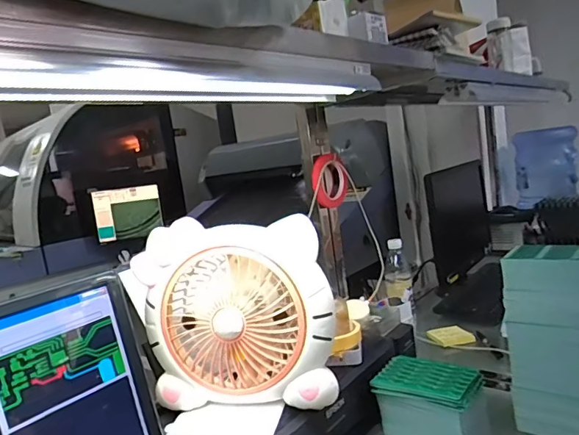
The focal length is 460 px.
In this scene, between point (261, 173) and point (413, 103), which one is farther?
point (261, 173)

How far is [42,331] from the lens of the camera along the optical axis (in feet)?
1.52

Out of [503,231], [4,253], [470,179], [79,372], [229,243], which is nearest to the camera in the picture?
[79,372]

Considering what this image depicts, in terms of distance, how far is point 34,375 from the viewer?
44.8 cm

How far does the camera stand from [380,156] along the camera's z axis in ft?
6.22

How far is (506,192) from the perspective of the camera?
1.87 m

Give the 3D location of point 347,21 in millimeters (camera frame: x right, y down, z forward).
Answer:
(87, -293, 686)

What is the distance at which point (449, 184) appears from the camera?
1.24m

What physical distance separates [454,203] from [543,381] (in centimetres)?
68.1

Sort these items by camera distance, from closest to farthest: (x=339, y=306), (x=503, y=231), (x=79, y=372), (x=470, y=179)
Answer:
(x=79, y=372) < (x=339, y=306) < (x=470, y=179) < (x=503, y=231)

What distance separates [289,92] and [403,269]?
21.66 inches

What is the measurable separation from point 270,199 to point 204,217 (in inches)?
17.41

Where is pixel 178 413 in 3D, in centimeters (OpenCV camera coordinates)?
(-15.3, 26.9, 63.1)

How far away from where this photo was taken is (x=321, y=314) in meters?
0.59

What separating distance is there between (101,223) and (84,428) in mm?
1848

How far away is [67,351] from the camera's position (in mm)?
473

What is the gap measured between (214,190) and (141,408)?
208.8cm

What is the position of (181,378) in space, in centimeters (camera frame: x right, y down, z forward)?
(-14.9, 22.0, 62.9)

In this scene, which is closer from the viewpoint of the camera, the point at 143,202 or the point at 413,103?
the point at 413,103

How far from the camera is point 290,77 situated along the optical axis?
1.640 ft

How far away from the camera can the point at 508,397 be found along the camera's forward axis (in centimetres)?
68.5

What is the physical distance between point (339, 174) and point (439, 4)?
449 mm

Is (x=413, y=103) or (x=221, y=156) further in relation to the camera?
(x=221, y=156)
